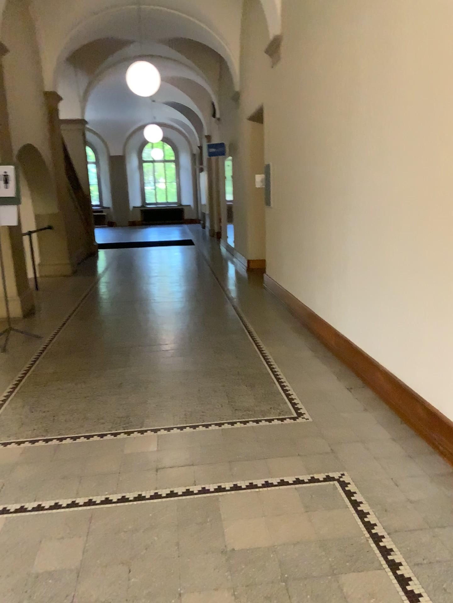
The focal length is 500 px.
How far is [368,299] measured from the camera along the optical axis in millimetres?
3816

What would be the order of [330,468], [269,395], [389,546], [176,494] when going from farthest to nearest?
[269,395]
[330,468]
[176,494]
[389,546]

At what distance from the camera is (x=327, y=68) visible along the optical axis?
4.44 metres

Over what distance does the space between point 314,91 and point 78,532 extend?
429 cm

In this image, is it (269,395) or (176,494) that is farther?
(269,395)

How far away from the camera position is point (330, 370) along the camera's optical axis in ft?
13.7

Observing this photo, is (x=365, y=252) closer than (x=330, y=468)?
No

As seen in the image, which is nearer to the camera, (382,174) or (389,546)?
(389,546)

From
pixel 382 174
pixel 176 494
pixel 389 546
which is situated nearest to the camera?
pixel 389 546

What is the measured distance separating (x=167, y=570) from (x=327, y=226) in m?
3.40

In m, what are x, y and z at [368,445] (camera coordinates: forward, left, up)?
(2.90, -0.82, -0.87)

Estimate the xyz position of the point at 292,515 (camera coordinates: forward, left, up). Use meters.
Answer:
(2.31, -0.31, -1.02)

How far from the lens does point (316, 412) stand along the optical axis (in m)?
3.37

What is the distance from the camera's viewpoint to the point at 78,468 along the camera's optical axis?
9.08 feet

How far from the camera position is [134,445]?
301cm

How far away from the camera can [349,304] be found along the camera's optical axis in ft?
13.9

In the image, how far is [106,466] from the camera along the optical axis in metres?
2.78

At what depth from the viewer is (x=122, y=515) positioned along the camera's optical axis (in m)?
2.36

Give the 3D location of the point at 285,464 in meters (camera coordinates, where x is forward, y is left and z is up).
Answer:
(2.75, -0.33, -0.93)

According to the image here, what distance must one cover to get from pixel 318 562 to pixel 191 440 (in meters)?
1.19

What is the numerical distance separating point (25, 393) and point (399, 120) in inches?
129

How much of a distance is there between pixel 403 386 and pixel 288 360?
1.30 meters

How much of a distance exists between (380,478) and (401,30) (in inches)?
103
